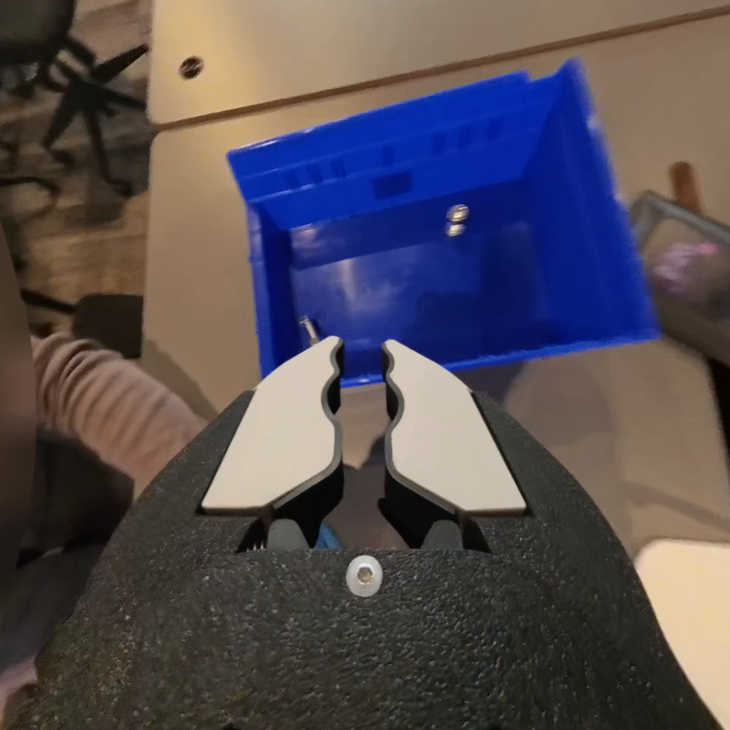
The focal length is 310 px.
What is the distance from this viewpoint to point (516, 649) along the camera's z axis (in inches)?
1.61

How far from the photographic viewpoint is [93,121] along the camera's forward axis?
129.3cm

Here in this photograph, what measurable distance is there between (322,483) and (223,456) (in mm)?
25

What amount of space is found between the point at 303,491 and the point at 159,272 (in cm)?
41.9

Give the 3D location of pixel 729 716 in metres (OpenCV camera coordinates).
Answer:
(0.279, 0.269, 0.234)

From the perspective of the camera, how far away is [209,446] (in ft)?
0.248

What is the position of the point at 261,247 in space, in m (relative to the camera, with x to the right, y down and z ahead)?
(-0.103, -0.116, 0.303)

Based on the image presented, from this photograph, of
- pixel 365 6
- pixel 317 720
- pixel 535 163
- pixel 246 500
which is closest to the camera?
pixel 317 720

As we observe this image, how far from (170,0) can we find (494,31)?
45.0cm

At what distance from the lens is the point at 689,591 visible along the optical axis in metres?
0.249

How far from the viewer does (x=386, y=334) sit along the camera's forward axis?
322 mm

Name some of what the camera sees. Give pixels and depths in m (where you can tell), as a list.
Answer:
- clear container (691,256)
- blue bin (584,237): 0.238 m

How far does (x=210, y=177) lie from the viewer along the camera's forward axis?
38.5cm

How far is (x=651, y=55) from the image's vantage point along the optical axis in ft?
1.035

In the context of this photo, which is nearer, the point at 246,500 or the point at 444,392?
the point at 246,500

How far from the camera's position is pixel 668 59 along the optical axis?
1.023 feet

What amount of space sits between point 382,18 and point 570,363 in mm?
461

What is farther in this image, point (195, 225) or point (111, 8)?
point (111, 8)
